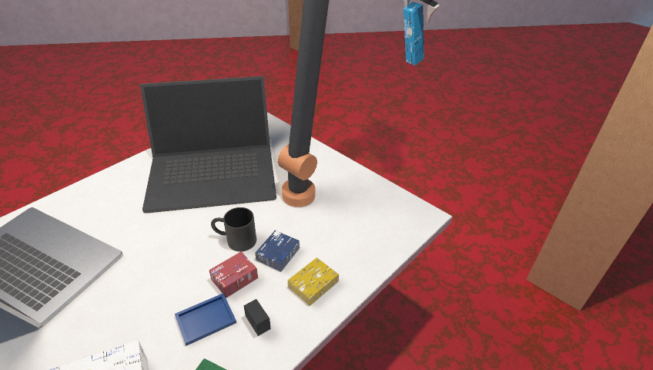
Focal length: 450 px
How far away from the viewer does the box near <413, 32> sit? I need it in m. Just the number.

1.30

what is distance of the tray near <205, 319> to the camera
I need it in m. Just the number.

0.93

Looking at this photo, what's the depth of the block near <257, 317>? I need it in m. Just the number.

0.89

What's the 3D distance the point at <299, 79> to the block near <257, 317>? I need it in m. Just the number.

0.52

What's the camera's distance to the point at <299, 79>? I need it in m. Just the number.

1.01

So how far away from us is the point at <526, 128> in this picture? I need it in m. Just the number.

2.61

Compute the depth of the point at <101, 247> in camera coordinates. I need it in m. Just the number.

1.06

